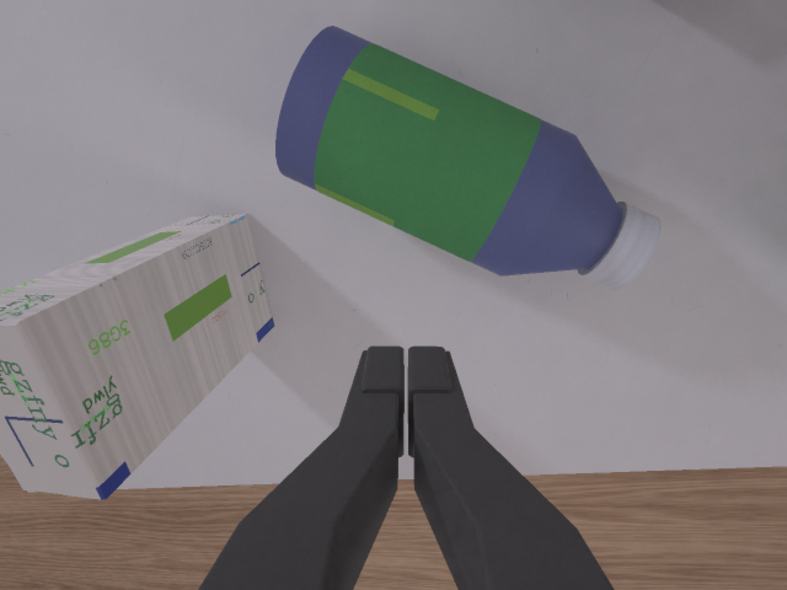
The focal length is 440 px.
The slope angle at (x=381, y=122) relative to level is 19 deg.
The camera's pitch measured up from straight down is 27 deg.
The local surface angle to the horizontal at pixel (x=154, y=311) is 90 deg.
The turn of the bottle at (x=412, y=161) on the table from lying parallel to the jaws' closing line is 23 deg.
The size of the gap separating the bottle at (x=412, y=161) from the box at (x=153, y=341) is 2 inches.
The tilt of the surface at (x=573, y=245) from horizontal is 31 deg.
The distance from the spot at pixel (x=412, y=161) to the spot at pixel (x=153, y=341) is 4 inches.
